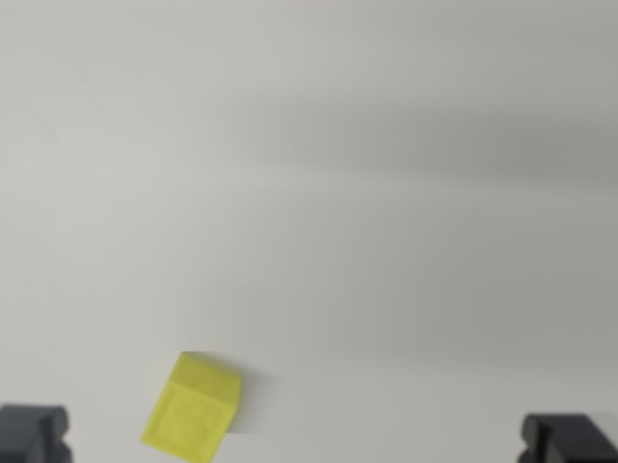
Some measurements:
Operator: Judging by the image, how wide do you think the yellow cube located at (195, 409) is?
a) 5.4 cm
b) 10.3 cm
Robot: a) 5.4 cm
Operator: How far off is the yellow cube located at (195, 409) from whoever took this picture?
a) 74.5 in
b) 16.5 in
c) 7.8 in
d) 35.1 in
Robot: b) 16.5 in
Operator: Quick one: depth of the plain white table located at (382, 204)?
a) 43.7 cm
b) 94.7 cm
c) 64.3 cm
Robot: a) 43.7 cm
